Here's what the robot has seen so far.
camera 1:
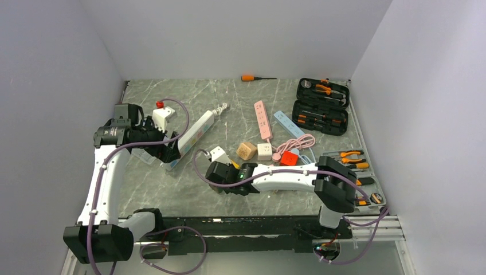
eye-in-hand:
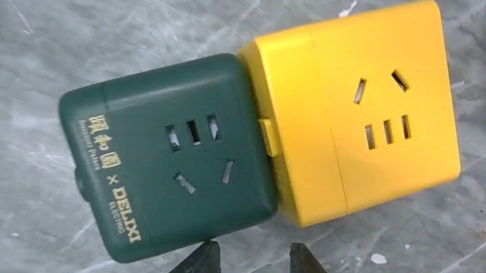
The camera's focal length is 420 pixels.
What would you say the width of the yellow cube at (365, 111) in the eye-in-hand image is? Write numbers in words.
Six centimetres

